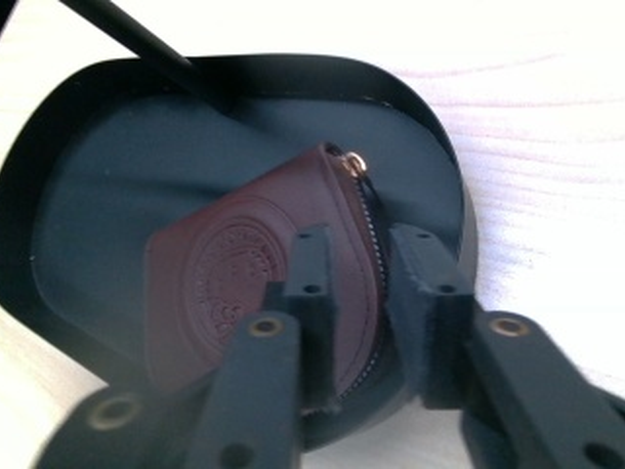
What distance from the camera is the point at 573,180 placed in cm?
14.1

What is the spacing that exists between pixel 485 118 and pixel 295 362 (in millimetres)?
136

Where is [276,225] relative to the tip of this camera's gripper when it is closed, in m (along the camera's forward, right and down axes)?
(0.031, -0.024, -0.009)

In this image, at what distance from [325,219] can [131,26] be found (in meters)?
0.121

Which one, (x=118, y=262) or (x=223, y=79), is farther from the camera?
(x=118, y=262)

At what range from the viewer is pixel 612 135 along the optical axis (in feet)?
0.455

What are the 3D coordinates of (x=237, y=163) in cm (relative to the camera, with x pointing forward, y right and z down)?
(21.4, -3.7, -3.6)

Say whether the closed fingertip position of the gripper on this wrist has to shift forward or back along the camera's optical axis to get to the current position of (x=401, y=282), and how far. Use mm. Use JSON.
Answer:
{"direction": "back", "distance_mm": 24}

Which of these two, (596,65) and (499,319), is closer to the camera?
(499,319)

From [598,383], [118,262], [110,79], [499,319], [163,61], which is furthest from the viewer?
[110,79]

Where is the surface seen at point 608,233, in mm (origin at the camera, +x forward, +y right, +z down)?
(131, 94, 0)

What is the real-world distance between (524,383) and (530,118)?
0.127 m

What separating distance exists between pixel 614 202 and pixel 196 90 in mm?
186

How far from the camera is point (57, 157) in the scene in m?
0.297

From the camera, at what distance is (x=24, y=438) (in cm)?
23.2

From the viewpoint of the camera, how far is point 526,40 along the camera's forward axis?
0.532 feet

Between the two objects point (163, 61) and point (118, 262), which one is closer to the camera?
point (163, 61)

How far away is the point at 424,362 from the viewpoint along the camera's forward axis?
7.5 centimetres

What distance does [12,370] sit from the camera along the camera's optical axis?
25.4cm

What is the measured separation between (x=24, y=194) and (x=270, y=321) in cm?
28.7

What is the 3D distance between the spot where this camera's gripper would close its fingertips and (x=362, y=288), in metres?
0.011

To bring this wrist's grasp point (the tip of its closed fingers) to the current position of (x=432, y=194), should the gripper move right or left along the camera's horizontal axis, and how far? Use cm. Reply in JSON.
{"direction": "right", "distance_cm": 3.4}

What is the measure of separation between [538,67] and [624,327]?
97mm

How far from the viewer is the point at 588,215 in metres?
0.136

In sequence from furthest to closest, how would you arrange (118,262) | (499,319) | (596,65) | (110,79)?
(110,79) → (118,262) → (596,65) → (499,319)

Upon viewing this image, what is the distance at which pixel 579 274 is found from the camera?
13.2cm

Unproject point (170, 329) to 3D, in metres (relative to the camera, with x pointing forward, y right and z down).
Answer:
(0.165, -0.054, 0.036)
